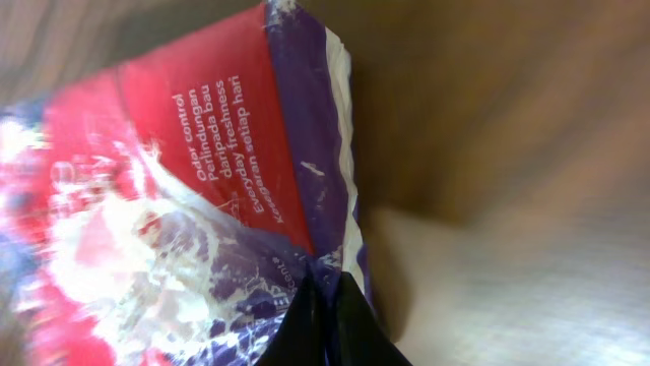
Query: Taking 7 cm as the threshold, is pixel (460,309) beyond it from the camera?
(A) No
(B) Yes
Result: B
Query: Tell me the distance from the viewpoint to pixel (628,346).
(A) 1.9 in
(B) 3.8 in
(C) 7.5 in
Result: B
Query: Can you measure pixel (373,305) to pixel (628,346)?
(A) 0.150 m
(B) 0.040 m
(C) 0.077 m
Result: C
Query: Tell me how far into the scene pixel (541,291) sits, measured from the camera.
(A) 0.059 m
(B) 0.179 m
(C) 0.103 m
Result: C
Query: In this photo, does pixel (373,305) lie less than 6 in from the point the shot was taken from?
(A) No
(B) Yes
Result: B
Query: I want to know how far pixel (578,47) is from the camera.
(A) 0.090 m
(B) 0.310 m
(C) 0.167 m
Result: A
